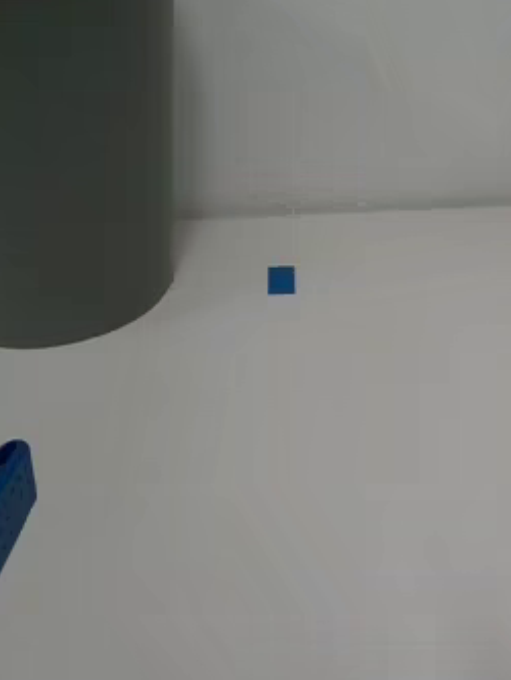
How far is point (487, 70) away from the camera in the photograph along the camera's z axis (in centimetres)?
57.3

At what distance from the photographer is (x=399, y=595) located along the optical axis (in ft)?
1.145

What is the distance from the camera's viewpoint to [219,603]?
36.5cm

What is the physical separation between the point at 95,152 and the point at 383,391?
0.214 metres

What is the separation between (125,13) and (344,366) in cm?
23.6

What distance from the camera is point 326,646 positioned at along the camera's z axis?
33.8 centimetres

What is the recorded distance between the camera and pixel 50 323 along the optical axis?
0.527 m

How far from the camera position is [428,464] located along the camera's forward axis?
1.343 feet

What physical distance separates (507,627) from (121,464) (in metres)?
0.210

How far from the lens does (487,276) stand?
1.797 feet

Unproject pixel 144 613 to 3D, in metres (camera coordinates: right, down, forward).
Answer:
(-0.047, 0.116, 0.366)

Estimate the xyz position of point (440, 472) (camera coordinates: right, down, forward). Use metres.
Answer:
(0.091, 0.065, 0.402)

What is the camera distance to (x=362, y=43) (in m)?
0.575

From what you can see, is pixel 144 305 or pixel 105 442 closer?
pixel 105 442

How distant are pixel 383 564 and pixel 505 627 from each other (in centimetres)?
5.8

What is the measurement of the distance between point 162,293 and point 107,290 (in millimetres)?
53

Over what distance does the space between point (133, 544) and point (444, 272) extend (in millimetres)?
286

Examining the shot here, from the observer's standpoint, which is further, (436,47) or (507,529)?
(436,47)

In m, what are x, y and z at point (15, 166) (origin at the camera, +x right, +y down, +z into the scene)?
(-0.135, -0.098, 0.456)

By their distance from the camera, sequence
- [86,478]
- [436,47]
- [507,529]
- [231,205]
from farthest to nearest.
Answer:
[231,205] → [436,47] → [86,478] → [507,529]

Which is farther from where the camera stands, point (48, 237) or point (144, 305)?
point (144, 305)

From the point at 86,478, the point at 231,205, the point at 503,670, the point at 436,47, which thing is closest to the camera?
the point at 503,670

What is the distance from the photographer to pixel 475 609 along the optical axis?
1.108ft
